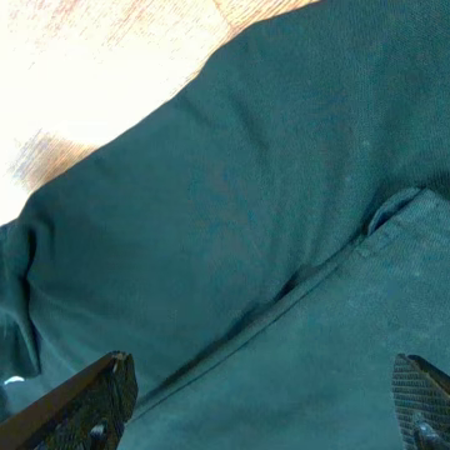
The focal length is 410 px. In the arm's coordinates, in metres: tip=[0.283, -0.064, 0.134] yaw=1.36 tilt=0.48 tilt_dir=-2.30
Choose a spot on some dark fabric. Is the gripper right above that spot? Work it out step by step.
Dark fabric: pixel (213, 255)
Spot straight below the gripper: (368, 246)
Error right in the picture ≈ -0.105 m
Error up in the picture ≈ -0.022 m
Picture right, in the arm's axes = (cos(yaw), sin(yaw)) = (cos(1.36), sin(1.36)) = (0.209, 0.978)
Picture up, in the arm's axes = (-sin(yaw), cos(yaw)) = (-0.978, 0.209)
Move = error right * picture right + error up * picture up = -0.105 * (0.209, 0.978) + (-0.022) * (-0.978, 0.209) = (0.000, -0.107) m
Goal = tip + move = (0.283, -0.064) + (0.000, -0.107) = (0.283, -0.171) m
Length of the move = sqrt(0.000^2 + (-0.107)^2) = 0.107 m
Lined up (within 0.02 m)? 0.107 >= 0.02, so no
